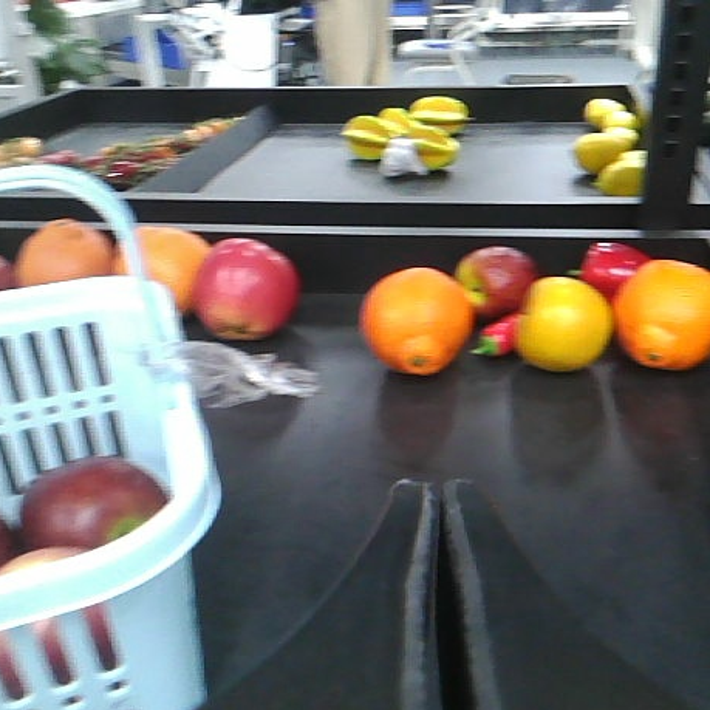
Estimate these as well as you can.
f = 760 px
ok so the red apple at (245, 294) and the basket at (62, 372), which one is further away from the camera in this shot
The red apple.
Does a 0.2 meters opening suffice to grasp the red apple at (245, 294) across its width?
Yes.
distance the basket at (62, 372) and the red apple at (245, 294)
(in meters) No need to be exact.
0.23 meters.
